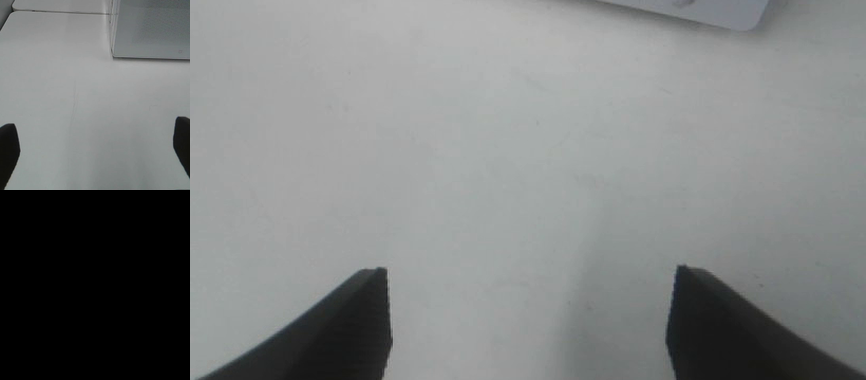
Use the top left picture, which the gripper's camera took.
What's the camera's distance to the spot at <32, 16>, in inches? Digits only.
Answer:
27.8
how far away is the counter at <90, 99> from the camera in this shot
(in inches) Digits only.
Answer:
17.8
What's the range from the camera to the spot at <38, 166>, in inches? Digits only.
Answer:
13.9
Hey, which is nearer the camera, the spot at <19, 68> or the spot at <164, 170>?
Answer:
spot at <164, 170>
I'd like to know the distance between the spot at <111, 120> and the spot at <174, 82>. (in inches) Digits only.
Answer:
7.9
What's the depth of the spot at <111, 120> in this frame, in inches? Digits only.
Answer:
16.4
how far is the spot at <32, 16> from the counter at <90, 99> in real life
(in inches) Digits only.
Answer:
17.6
